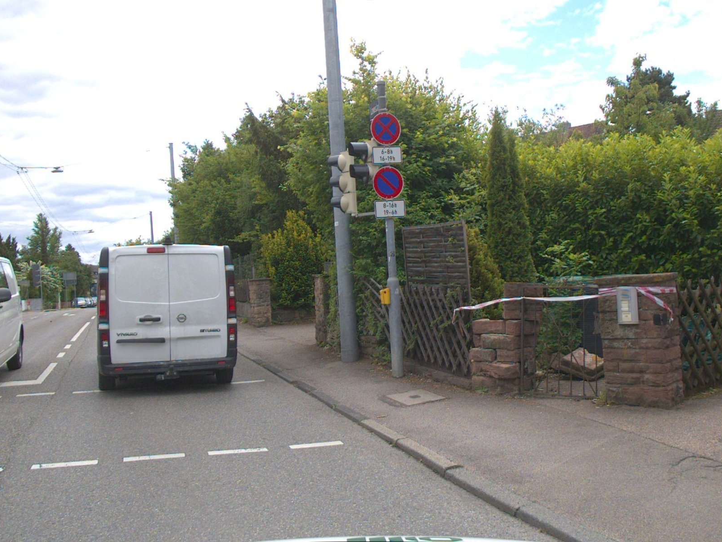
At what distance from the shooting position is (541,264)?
459 inches

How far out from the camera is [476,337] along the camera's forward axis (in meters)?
8.45

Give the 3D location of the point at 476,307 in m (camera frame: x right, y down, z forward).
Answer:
(1.34, 0.41, 8.46)

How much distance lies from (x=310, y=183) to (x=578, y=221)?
4952 millimetres

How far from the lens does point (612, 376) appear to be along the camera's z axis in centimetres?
715

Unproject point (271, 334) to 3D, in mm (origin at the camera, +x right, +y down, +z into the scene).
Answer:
(-2169, 1471, 17638)

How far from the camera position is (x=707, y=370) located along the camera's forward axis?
742cm

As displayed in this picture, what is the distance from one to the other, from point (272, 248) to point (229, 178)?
796cm

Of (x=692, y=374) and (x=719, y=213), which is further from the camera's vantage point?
(x=719, y=213)

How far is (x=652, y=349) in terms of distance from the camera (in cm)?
688

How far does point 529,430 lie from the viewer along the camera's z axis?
641 centimetres

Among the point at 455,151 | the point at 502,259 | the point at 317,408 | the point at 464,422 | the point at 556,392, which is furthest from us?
the point at 455,151

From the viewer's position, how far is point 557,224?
37.2 ft

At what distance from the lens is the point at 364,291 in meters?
11.5

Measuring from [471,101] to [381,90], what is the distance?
199 cm

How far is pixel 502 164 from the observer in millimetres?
10042

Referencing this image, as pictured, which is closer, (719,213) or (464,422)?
(464,422)

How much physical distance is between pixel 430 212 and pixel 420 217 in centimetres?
93

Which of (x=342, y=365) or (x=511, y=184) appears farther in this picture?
(x=342, y=365)

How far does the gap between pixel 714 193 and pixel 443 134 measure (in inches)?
189

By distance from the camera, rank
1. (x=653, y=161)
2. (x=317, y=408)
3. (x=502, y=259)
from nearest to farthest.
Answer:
1. (x=317, y=408)
2. (x=502, y=259)
3. (x=653, y=161)

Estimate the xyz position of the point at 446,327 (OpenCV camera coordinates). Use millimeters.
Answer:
(1057, 657, 8957)

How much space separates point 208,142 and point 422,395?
2728 centimetres
